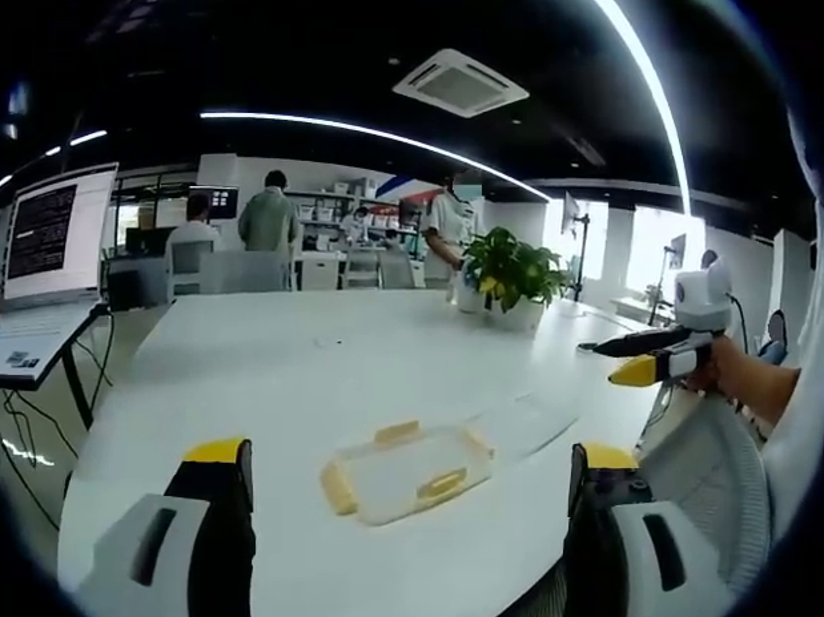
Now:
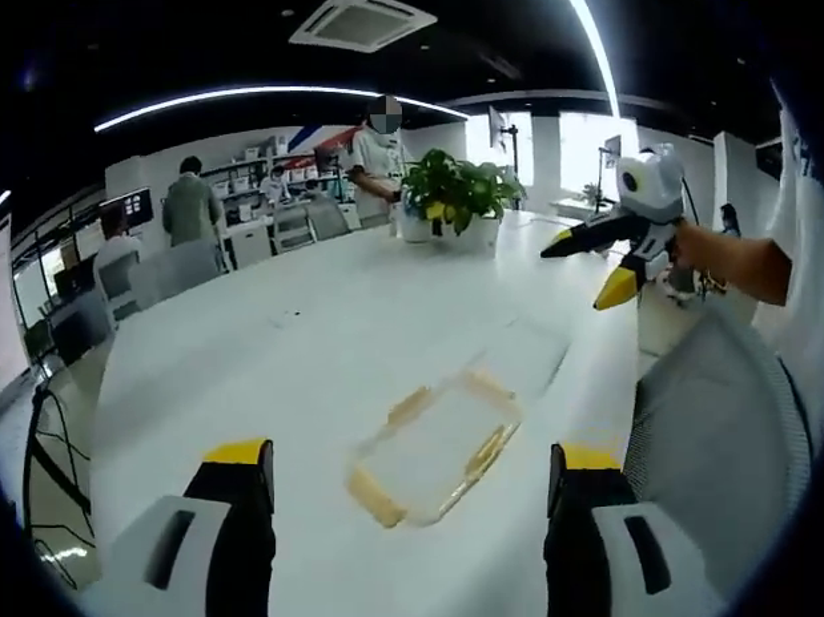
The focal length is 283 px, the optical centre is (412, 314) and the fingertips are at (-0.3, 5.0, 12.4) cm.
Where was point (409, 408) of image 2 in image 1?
[397, 435]
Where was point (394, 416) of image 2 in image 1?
[381, 437]
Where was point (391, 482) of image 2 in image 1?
[359, 484]
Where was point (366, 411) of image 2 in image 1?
[362, 429]
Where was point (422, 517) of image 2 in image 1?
[370, 518]
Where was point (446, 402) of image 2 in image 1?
[431, 442]
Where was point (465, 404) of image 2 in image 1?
[447, 447]
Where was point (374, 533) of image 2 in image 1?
[326, 516]
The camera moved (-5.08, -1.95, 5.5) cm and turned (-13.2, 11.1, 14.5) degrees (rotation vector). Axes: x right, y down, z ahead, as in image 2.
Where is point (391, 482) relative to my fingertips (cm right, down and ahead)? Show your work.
Same point in image 1: (359, 484)
Lens distortion: too large to triangulate
Depth by eye ≈ 22.7 cm
Right of the camera ≈ -2.0 cm
Down from the camera ≈ 15.4 cm
Offset = (right, down, depth) − fingertips = (-2.0, 15.4, 22.7) − (-0.3, 5.0, 12.4) = (-1.7, 10.4, 10.3) cm
Would closing now pinch that exact spot? no
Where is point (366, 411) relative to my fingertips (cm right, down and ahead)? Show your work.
Same point in image 1: (362, 429)
Lens distortion: too large to triangulate
Depth by eye ≈ 31.2 cm
Right of the camera ≈ -5.4 cm
Down from the camera ≈ 11.3 cm
Offset = (right, down, depth) − fingertips = (-5.4, 11.3, 31.2) − (-0.3, 5.0, 12.4) = (-5.1, 6.3, 18.8) cm
Would closing now pinch that exact spot? no
